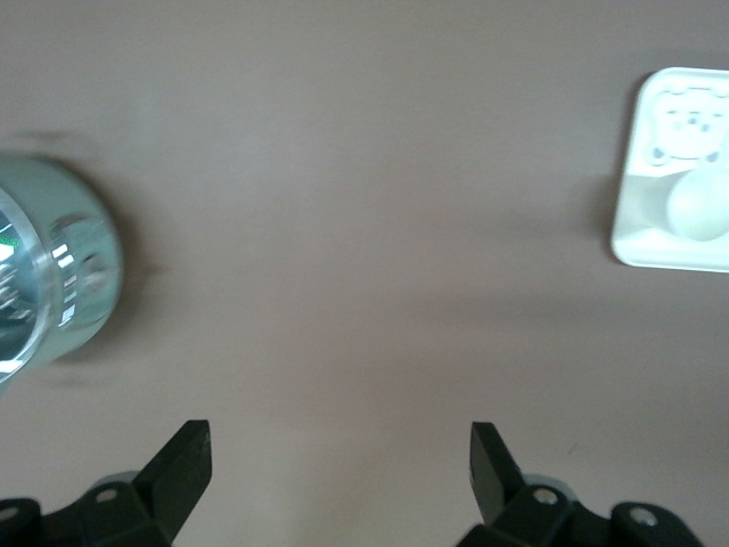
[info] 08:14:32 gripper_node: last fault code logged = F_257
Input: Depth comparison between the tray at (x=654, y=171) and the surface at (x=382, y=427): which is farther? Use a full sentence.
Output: As for the tray at (x=654, y=171) and the surface at (x=382, y=427), the farther away is the surface at (x=382, y=427).
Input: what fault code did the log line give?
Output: F_257
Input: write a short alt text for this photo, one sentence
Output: a robot gripper's black fingers over a plain surface with a pale green rounded object and a small white tray.
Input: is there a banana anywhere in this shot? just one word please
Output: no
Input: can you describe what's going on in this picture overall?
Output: a plain greyish-beige surface is seen from above, with a pale green rounded object with a clear, shiny front at the left edge and a small white tray with a cartoon animal face at the upper right. the tray has a pale round thing on it, and two black gripper fingers poke in from the bottom.
